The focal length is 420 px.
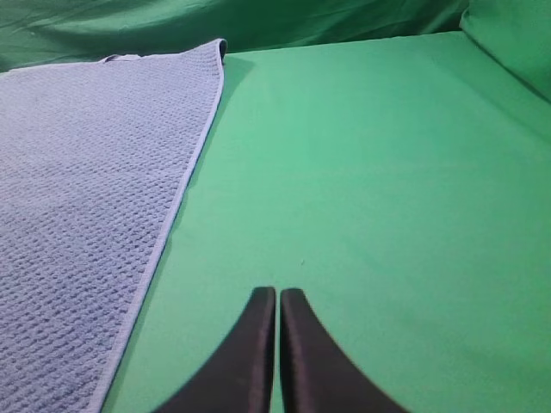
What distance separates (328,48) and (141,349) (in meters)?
0.513

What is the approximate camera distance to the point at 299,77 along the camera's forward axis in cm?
56.5

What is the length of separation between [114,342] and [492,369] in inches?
8.68

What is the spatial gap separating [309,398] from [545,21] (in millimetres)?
504

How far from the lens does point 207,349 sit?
0.258 meters

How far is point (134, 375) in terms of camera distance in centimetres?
25.0

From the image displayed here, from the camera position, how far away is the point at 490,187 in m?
0.346

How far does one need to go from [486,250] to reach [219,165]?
24.6 centimetres

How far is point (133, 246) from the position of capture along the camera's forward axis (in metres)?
0.335

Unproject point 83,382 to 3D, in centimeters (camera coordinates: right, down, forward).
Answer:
(-11.2, 10.9, 24.9)

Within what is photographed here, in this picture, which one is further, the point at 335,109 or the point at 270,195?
the point at 335,109

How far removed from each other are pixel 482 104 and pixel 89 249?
40.7 centimetres

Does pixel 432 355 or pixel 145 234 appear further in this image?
pixel 145 234

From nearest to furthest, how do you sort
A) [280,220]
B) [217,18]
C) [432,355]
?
[432,355]
[280,220]
[217,18]

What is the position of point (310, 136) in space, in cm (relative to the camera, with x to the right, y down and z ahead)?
(3.6, -6.2, 44.1)

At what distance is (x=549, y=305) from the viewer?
0.837ft

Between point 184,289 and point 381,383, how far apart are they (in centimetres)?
14.3

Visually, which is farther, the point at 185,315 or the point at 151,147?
the point at 151,147

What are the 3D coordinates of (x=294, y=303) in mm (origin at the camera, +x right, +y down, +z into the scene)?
(5, 27, 105)

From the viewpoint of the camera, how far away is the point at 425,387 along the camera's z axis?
226 millimetres

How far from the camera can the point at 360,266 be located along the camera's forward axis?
11.65 inches

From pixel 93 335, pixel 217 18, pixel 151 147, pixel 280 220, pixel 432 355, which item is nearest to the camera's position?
pixel 432 355

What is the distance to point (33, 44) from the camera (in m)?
0.725
